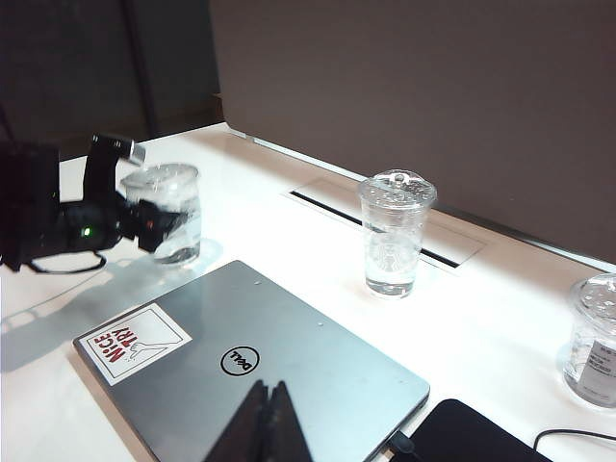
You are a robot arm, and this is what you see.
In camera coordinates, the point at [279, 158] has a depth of 104.7 cm.
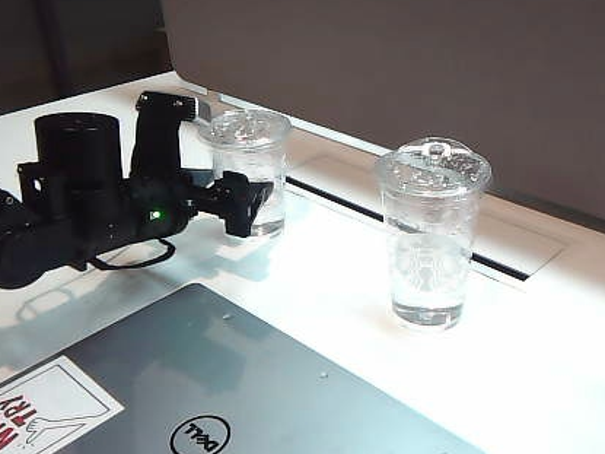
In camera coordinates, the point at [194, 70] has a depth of 116.0 cm.
